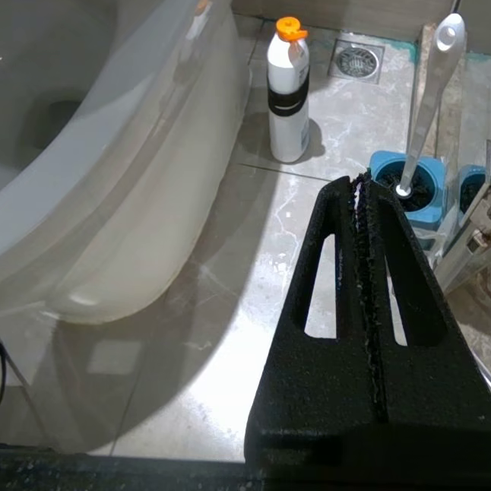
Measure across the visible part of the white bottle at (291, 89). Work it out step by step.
Physical size ≈ 5.5 cm
Opposite edges: (267, 89), (307, 89)
Size in pixels = 307 - 267 = 40 px
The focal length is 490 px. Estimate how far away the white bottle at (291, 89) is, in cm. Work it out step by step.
Depth = focal length · physical size / size in pixels = 490 · 5.5 / 40 = 67.4 cm
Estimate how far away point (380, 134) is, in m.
0.870
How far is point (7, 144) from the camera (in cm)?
58.2
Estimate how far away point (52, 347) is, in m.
0.698
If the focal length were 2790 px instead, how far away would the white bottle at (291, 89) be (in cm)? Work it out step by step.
Depth = focal length · physical size / size in pixels = 2790 · 5.5 / 40 = 383.6 cm
